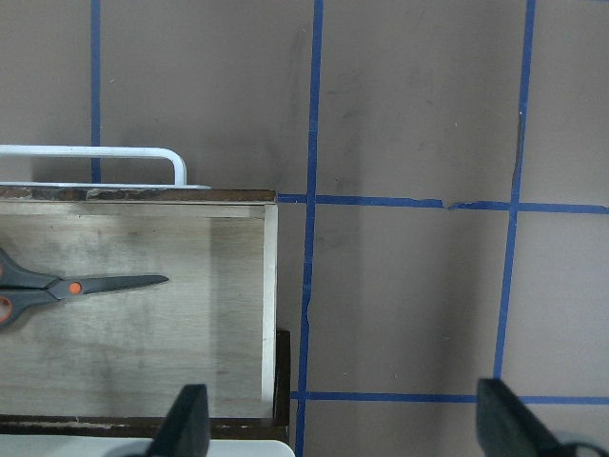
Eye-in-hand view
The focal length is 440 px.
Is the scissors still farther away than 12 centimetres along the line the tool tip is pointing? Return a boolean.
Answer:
True
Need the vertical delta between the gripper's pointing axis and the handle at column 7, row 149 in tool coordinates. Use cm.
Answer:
Up: 10.2 centimetres.
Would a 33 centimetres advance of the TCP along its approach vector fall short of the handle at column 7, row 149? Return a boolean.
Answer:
False
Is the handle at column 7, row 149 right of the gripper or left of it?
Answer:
Left.
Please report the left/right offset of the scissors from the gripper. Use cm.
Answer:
Left: 26.0 centimetres.
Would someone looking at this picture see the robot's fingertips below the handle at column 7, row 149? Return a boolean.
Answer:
True.
